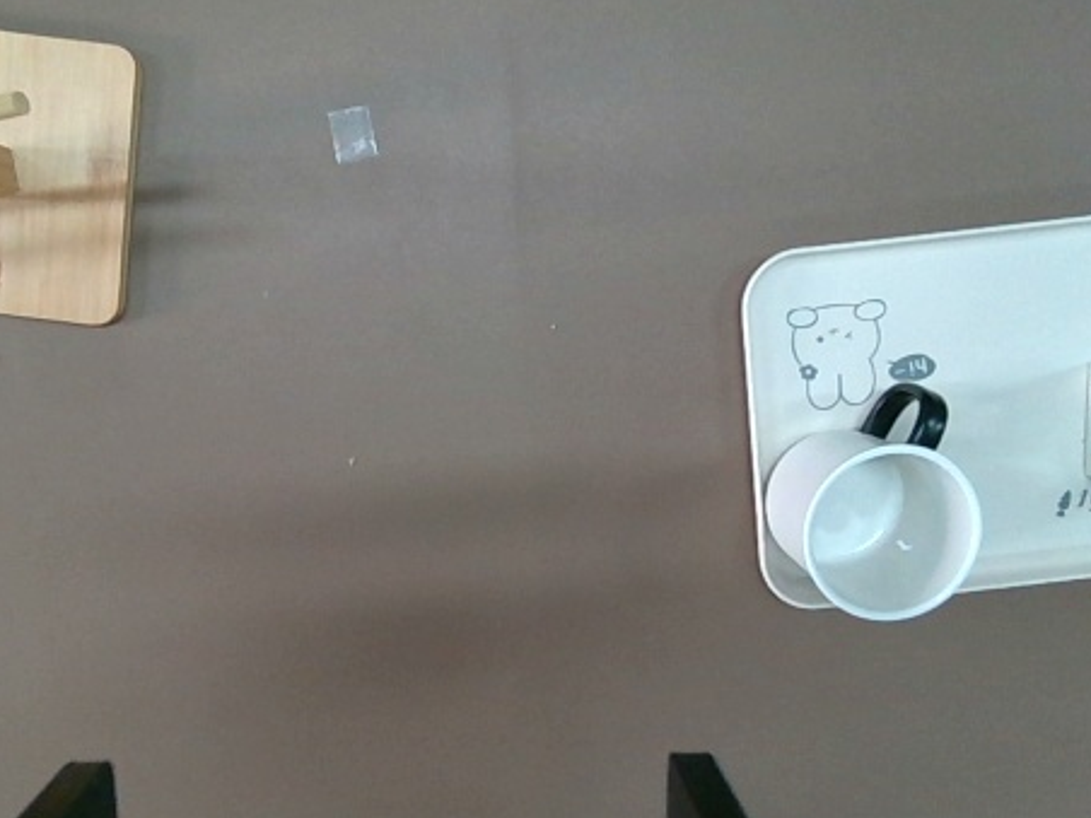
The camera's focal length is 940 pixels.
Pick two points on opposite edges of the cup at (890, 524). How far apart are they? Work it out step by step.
True span ≈ 10.7 cm
Edges: (836, 431), (937, 604)
Span in pixels = √((937 − 836)² + (604 − 431)²) = 200 px
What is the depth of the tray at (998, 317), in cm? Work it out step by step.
True span ≈ 22.2 cm
Edges: (973, 230), (1012, 585)
Span in pixels = √((1012 − 973)² + (585 − 230)²) = 357 px
Distance = focal length × true span / span in pixels = 940 × 22.2 / 357 = 58.5 cm
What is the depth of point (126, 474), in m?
0.57
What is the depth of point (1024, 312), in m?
0.56
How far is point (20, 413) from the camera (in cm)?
56.5
